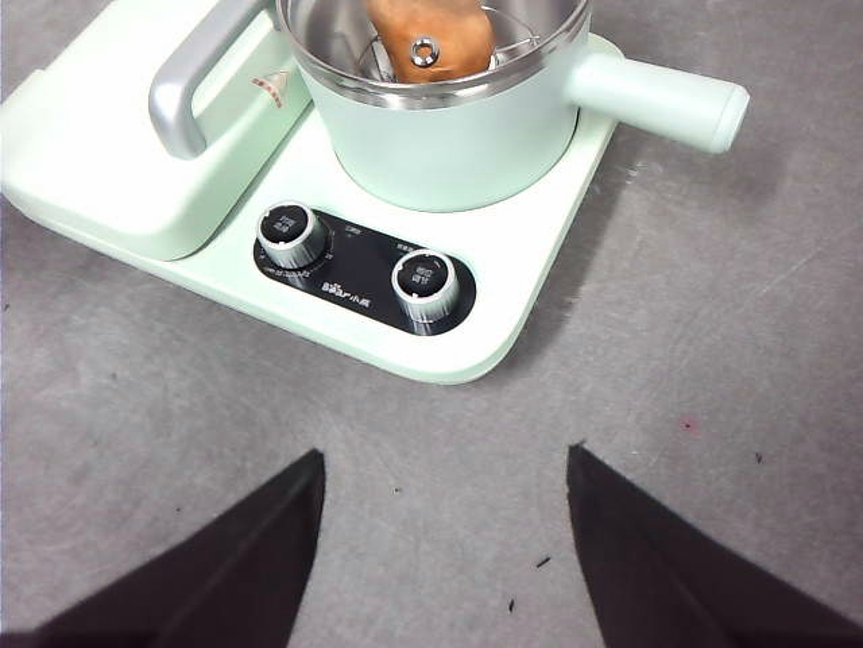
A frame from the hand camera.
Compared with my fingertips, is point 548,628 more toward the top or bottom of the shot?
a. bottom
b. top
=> a
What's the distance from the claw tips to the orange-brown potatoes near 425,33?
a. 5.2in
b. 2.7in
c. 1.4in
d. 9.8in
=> d
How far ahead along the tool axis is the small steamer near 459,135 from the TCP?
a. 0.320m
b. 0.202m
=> b
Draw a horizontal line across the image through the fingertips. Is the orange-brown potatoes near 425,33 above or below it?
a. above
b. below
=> a
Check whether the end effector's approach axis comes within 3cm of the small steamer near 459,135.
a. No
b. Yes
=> a
